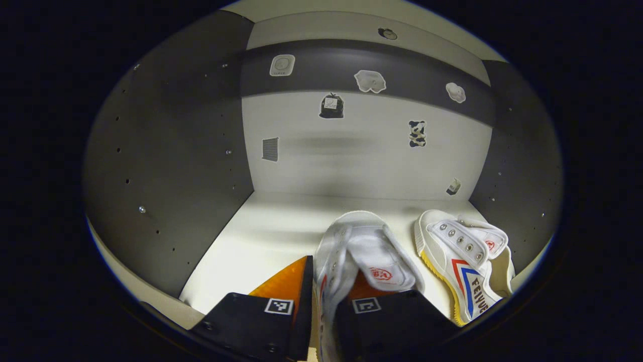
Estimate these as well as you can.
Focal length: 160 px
(1) How far into the scene is point x=213, y=102, counting from the camera in mm? Reply in plain English.
Solution: 156 millimetres from the camera.
(2) Is point x=384, y=202 at a shallower depth than point x=275, y=225? True or false?
Solution: False
(3) Guess how far point x=241, y=174 is from the lens. Report lengths in mm. Reply in plain English.
Solution: I'd estimate 266 millimetres.
(4) If you measured straight from point x=347, y=176 to point x=213, y=102 with a ruler, what would you get in mm? Reply in plain English.
Solution: It's about 267 millimetres.
(5) point x=360, y=119 further than 460 millimetres from cam
True or false?
Solution: False
(6) Point x=384, y=124 is how far from the camera in mm? Reply in plain English.
Solution: About 247 millimetres.
